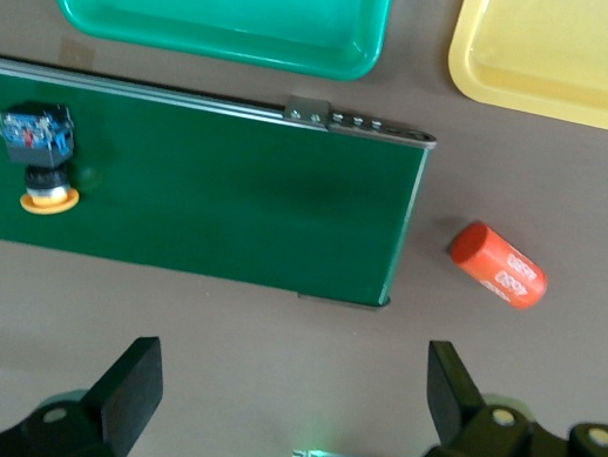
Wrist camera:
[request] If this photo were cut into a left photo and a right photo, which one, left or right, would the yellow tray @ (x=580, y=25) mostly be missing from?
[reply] left
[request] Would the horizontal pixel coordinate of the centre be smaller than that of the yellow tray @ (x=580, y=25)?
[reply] yes
